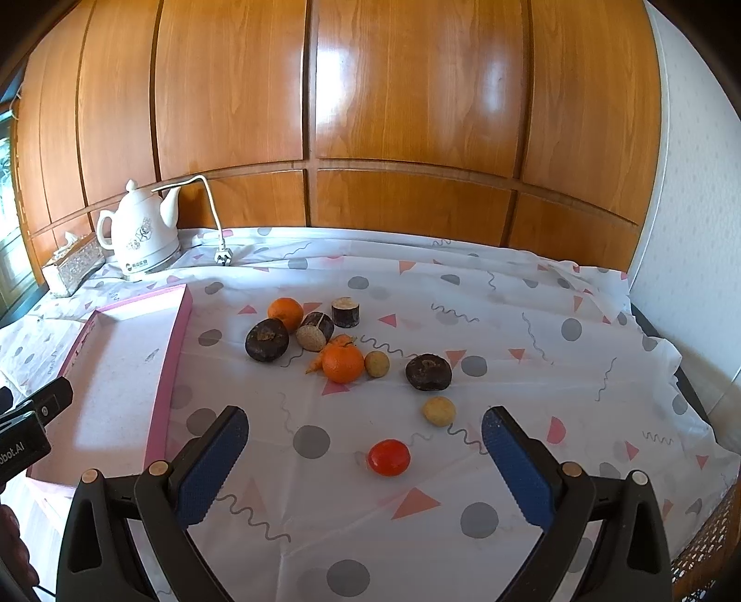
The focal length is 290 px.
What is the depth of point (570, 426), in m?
0.219
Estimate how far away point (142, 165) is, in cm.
44.6
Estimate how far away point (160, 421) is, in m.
0.187
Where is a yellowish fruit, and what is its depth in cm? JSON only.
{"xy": [439, 410], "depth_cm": 22.8}
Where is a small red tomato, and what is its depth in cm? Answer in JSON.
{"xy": [389, 457], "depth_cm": 18.8}
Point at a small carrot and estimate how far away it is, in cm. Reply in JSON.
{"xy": [315, 364], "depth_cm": 27.8}
